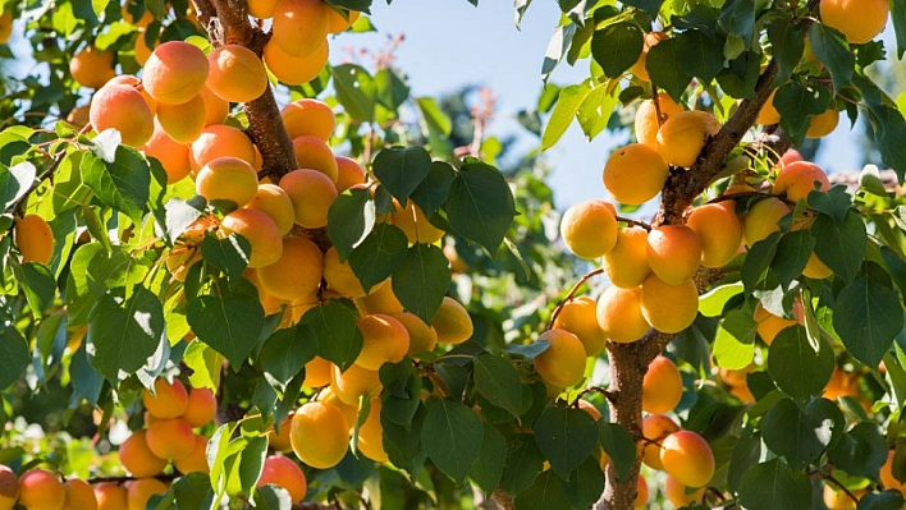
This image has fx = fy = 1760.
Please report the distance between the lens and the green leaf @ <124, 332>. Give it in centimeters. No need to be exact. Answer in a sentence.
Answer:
From where the picture was taken, the green leaf @ <124, 332> is about 120 cm away.
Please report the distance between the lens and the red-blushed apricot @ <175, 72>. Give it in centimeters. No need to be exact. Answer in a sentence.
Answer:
From where the picture was taken, the red-blushed apricot @ <175, 72> is about 124 cm away.
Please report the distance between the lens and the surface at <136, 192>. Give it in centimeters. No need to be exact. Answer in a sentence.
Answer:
From where the picture was taken, the surface at <136, 192> is about 115 cm away.
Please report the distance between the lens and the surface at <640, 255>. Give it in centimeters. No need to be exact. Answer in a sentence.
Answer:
From where the picture was taken, the surface at <640, 255> is about 133 cm away.
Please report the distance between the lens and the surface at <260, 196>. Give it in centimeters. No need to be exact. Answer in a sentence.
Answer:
From where the picture was taken, the surface at <260, 196> is about 125 cm away.
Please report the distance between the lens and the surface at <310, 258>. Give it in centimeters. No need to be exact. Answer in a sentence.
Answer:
From where the picture was taken, the surface at <310, 258> is about 128 cm away.
